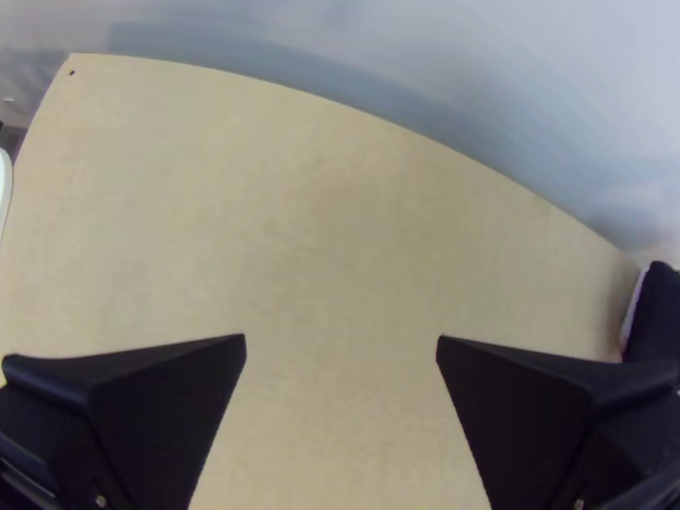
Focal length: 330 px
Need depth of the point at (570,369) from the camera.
~2.0 inches
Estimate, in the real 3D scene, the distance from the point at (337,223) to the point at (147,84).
~9.0 inches
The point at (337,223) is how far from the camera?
~11.1 inches
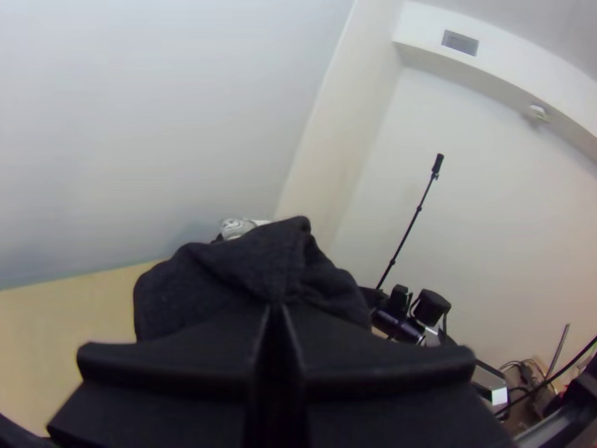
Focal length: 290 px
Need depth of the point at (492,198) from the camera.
~62.7 inches
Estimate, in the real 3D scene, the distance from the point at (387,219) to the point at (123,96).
~71.5 inches
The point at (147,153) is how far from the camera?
~26.1 inches
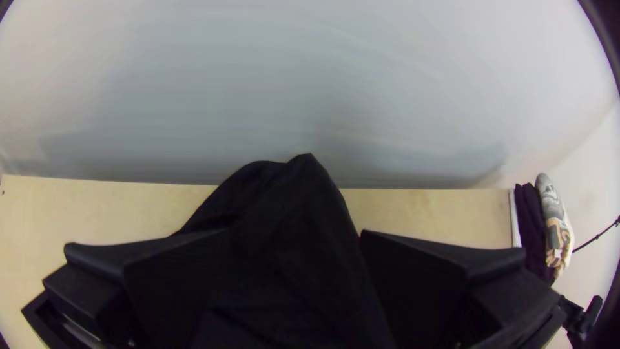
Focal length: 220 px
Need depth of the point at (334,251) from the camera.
~7.0 inches
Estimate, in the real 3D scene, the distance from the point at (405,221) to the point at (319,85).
~7.5 inches
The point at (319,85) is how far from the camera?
~10.1 inches
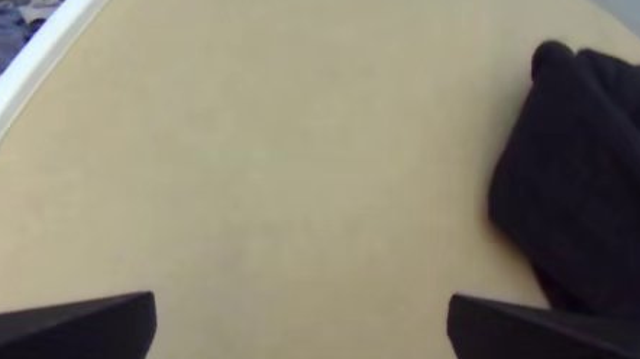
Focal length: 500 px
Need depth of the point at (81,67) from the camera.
~10.8 inches
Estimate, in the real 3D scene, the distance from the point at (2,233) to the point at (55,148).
~2.3 inches
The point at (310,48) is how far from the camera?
~12.0 inches
